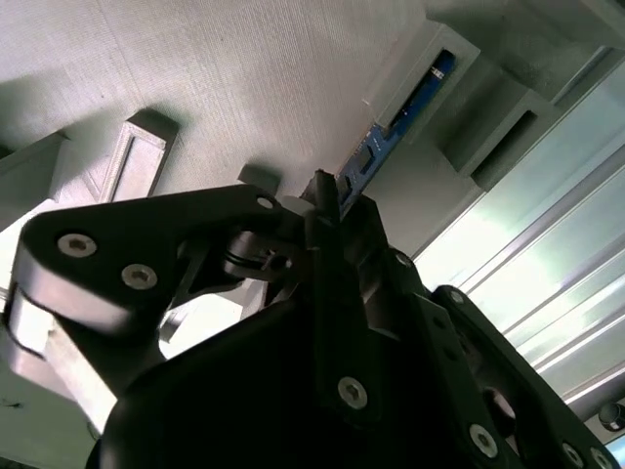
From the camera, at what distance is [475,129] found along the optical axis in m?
0.14

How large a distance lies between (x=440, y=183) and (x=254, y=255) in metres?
0.10

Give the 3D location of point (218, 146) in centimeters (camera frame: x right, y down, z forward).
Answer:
(-3.9, -3.5, 16.1)

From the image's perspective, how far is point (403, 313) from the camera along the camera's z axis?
9.8cm

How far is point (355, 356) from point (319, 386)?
1.3 centimetres

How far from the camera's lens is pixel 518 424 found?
3.57 inches

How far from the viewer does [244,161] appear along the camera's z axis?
0.16 meters

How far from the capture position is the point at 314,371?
68 millimetres

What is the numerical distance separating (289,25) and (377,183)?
0.07 m

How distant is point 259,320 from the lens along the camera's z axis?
0.269 ft

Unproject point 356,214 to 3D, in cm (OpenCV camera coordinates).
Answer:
(1.7, -0.6, 14.4)

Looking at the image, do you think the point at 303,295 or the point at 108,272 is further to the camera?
the point at 303,295

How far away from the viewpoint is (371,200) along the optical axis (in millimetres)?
155

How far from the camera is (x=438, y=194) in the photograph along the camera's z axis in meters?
0.17

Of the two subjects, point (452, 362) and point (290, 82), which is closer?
point (452, 362)

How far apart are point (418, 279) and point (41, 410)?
1.98 meters

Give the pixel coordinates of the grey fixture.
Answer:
(245,78)

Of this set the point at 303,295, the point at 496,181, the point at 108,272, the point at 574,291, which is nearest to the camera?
the point at 108,272
